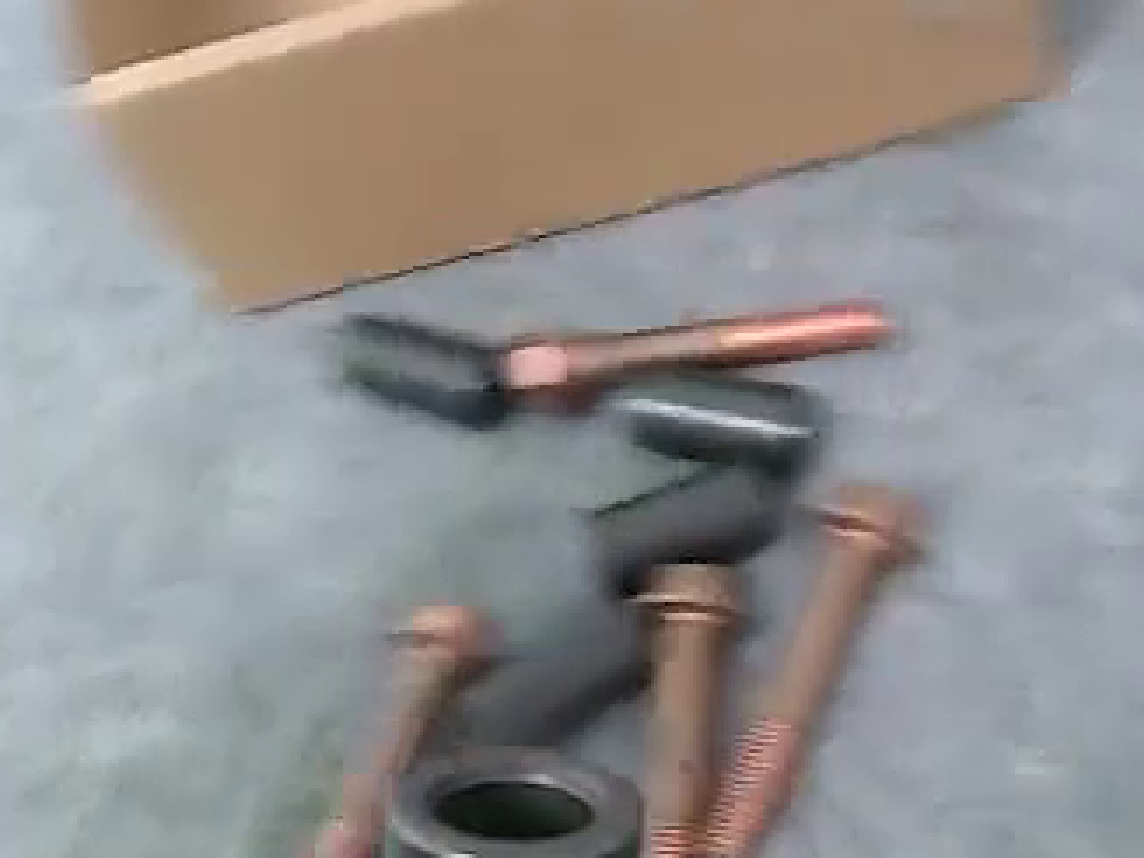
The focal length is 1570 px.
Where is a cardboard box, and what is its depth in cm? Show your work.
Pixel: (383, 47)
Edges: (82, 63), (1051, 63)
Apparent span = 1051 - 82 = 969 px
True span ≈ 19.9 cm
Depth = focal length · true span / apparent span = 1570 · 19.9 / 969 = 32.2 cm
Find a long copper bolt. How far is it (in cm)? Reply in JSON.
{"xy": [687, 600], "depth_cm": 28.5}
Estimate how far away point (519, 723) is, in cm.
28.2
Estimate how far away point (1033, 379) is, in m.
0.308
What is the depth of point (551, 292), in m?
0.344
